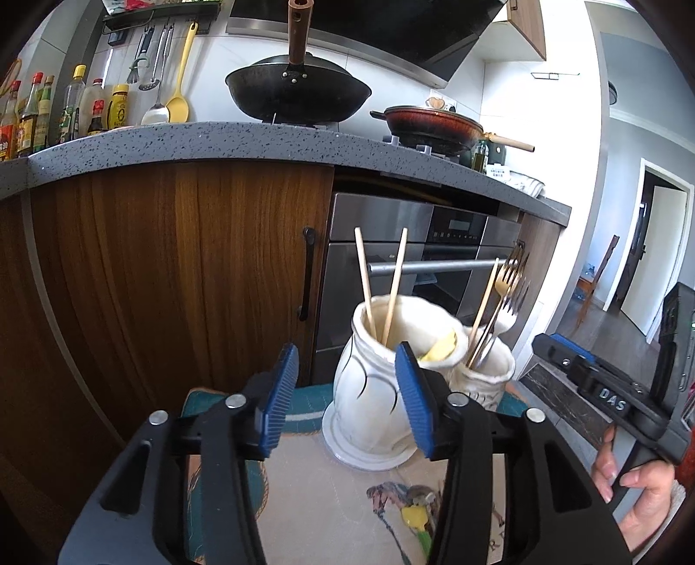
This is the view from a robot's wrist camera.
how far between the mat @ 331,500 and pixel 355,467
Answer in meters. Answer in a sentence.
The actual distance between the mat @ 331,500 and pixel 355,467 is close to 0.04 m.
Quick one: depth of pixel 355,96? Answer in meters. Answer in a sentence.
Relative to the camera, pixel 355,96 sits at a depth of 0.50 m.
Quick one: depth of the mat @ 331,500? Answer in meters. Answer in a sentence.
The distance from the camera to the mat @ 331,500 comes out to 0.18 m.
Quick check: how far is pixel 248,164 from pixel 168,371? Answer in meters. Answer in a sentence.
Pixel 248,164 and pixel 168,371 are 0.35 m apart.
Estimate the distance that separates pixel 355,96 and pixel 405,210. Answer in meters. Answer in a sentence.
The real-world distance between pixel 355,96 and pixel 405,210 is approximately 0.32 m.
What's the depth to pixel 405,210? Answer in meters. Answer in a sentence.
The camera is separated from pixel 405,210 by 0.44 m.
